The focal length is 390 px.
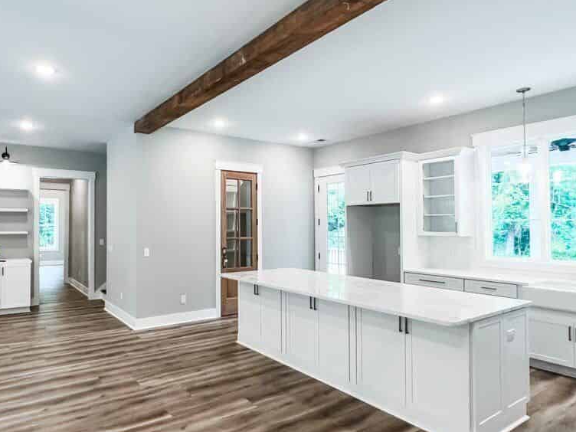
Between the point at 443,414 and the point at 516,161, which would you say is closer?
the point at 443,414

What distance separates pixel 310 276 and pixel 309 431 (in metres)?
1.77

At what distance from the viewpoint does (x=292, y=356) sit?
4.00 m

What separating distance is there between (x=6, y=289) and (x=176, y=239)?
307cm

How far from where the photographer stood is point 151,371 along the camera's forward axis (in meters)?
3.69

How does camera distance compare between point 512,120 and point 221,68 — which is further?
point 512,120

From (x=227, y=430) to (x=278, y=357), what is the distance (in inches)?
57.8

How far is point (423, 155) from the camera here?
559cm

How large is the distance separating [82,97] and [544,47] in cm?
436

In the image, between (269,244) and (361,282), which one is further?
(269,244)

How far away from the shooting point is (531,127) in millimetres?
4977

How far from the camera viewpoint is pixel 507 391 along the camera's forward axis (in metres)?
3.05

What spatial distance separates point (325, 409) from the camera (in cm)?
318

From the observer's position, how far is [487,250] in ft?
17.7

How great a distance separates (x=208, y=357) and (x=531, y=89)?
4520 millimetres

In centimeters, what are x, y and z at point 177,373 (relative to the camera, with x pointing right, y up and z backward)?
(-110, -152, -368)

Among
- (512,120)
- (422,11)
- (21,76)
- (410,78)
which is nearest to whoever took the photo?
(422,11)

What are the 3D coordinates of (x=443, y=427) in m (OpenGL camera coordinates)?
(1.00, -1.43, -2.89)

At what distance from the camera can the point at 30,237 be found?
620 centimetres

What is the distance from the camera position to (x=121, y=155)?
18.2 ft

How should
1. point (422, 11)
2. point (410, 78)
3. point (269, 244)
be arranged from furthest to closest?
point (269, 244) → point (410, 78) → point (422, 11)

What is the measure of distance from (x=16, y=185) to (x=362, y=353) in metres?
6.17

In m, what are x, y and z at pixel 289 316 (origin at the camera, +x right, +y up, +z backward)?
(-0.02, -1.01, -4.02)
